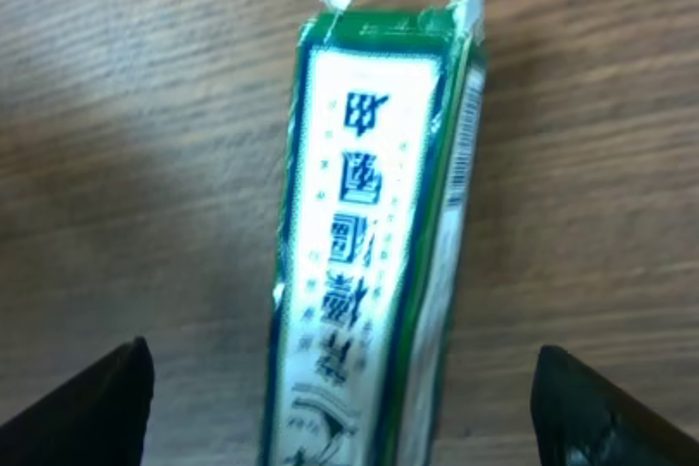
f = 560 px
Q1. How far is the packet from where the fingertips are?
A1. about 5.2 centimetres

